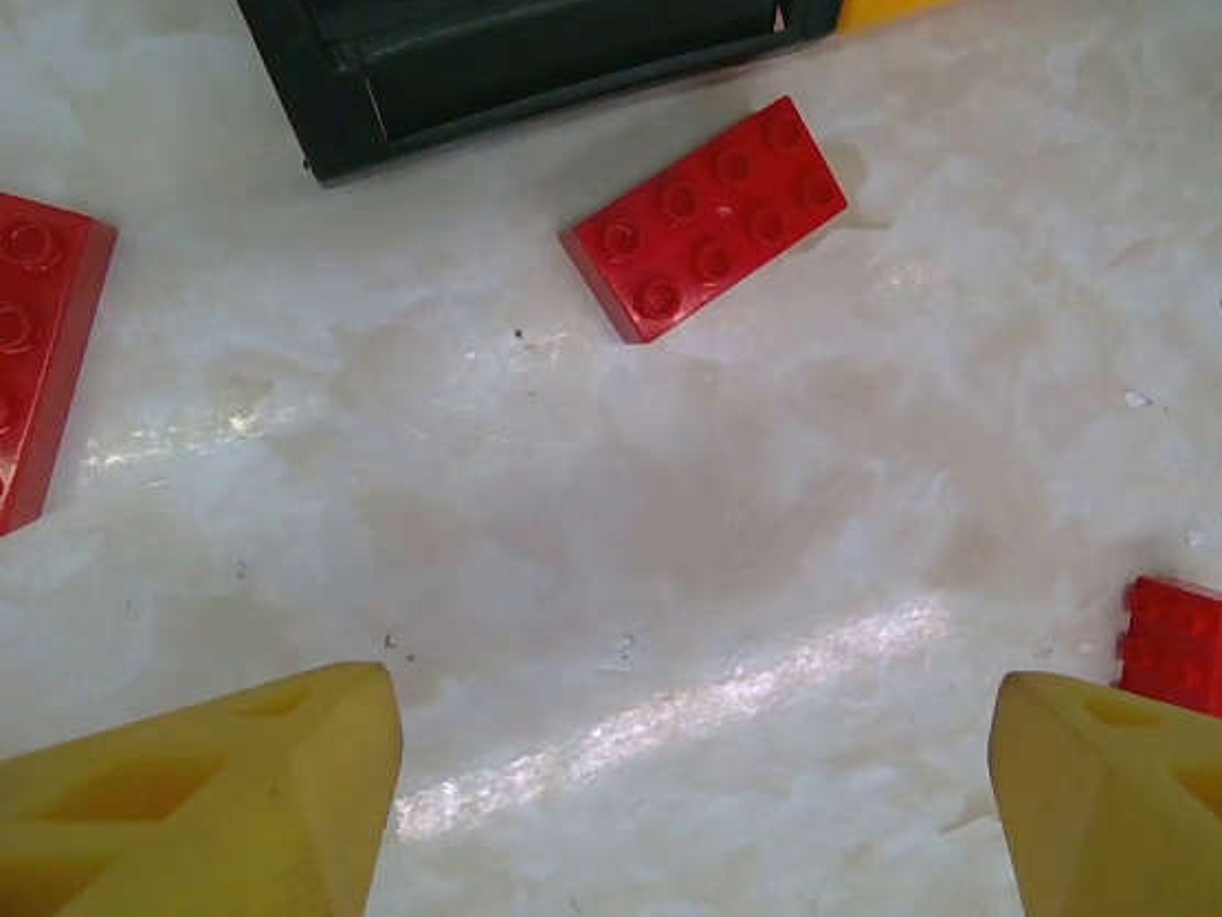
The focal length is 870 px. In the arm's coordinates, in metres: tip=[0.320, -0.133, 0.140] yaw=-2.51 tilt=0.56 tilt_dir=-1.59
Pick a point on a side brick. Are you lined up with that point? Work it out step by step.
Side brick: pixel (31, 357)
Where the gripper would land: (509, 526)
Gap right in the picture ≈ -0.093 m
Gap up in the picture ≈ 0.039 m
Picture right, in the arm's axes = (cos(yaw), sin(yaw)) = (cos(-2.51), sin(-2.51)) = (-0.807, -0.590)
Picture up, in the arm's axes = (-sin(yaw), cos(yaw)) = (0.590, -0.807)
Move = gap right · picture right + gap up · picture up = -0.093 · (-0.807, -0.590) + 0.039 · (0.590, -0.807) = (0.098, 0.023) m
Goal = tip + move = (0.320, -0.133) + (0.098, 0.023) = (0.418, -0.110) m
Distance to move = √(0.098² + 0.023²) = 0.101 m
Lined up (within 0.02 m)? 0.101 ≥ 0.02, so no
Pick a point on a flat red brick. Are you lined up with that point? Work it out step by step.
Flat red brick: pixel (706, 218)
Where the gripper would land: (509, 526)
Gap right in the picture ≈ 0.044 m
Gap up in the picture ≈ 0.075 m
Picture right, in the arm's axes = (cos(yaw), sin(yaw)) = (cos(-2.51), sin(-2.51)) = (-0.807, -0.590)
Picture up, in the arm's axes = (-sin(yaw), cos(yaw)) = (0.590, -0.807)
Move = gap right · picture right + gap up · picture up = 0.044 · (-0.807, -0.590) + 0.075 · (0.590, -0.807) = (0.009, -0.086) m
Goal = tip + move = (0.320, -0.133) + (0.009, -0.086) = (0.329, -0.219) m
Distance to move = √(0.009² + (-0.086)²) = 0.086 m
Lined up (within 0.02 m)? 0.086 ≥ 0.02, so no
